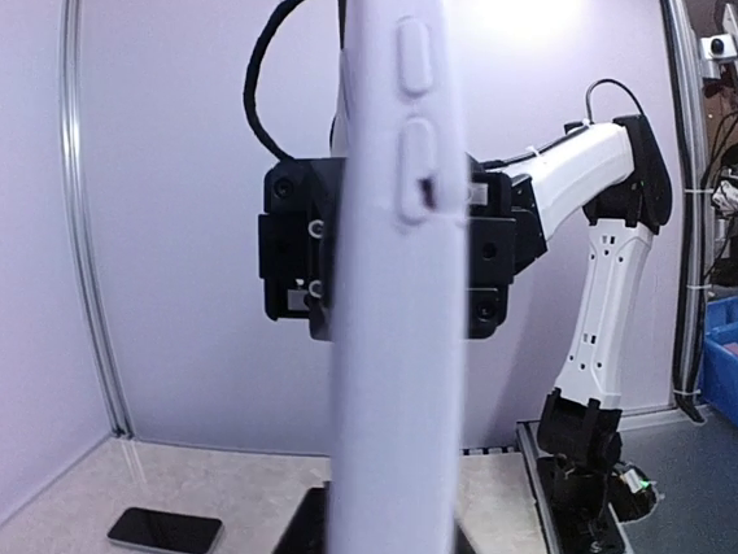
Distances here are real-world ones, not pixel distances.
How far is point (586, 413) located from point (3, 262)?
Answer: 81.1 centimetres
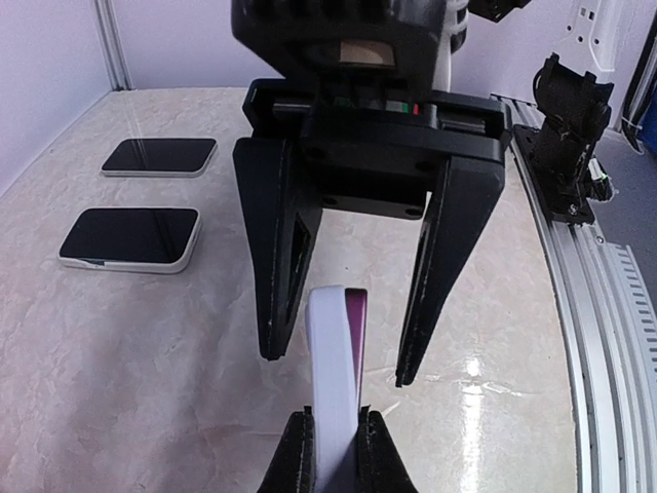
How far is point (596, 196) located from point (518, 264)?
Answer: 19.9 centimetres
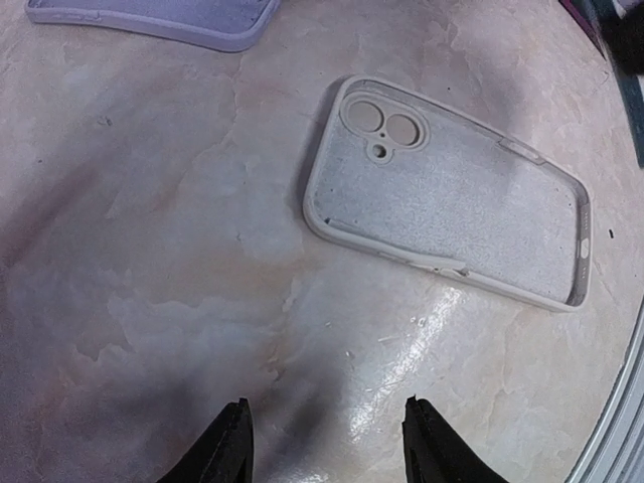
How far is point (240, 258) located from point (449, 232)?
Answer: 8.7 centimetres
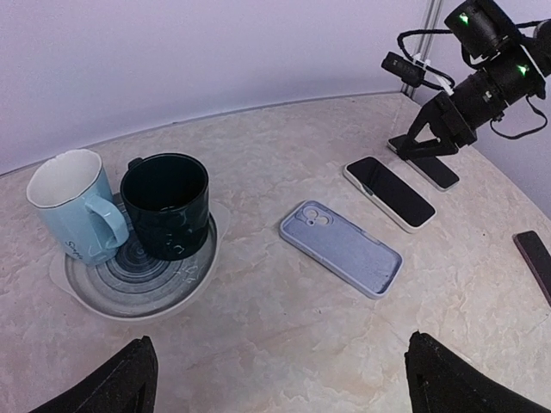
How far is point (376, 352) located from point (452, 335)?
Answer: 10.1 centimetres
